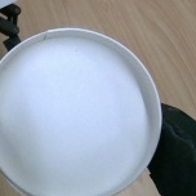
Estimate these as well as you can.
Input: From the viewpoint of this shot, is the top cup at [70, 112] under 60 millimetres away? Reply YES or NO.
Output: NO.
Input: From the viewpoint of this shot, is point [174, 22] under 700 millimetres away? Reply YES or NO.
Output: YES.
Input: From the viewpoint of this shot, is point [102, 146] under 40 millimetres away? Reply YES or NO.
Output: NO.
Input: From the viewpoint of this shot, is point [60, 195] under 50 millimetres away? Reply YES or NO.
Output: NO.
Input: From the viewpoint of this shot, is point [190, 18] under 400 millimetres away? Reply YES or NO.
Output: NO.
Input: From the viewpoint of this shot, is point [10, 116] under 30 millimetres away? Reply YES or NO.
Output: NO.
